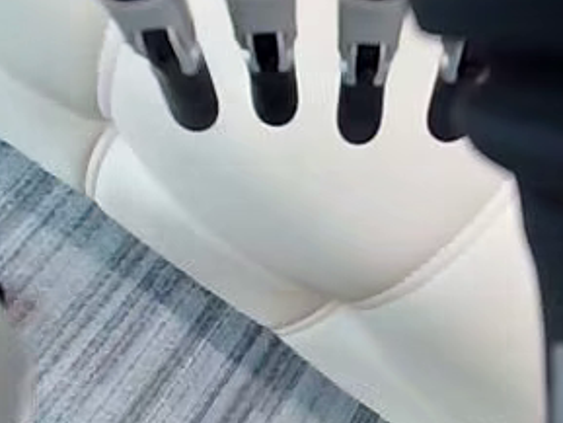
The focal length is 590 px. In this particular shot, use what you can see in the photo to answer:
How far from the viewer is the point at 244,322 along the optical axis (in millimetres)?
611

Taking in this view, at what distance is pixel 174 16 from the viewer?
0.136 m

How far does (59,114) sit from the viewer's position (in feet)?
1.483

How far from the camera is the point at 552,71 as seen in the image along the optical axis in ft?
0.169

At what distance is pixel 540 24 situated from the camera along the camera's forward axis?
0.050m

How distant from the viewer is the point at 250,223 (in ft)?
1.313

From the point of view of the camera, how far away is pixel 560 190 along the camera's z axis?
5.4cm

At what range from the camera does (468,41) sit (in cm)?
5.8
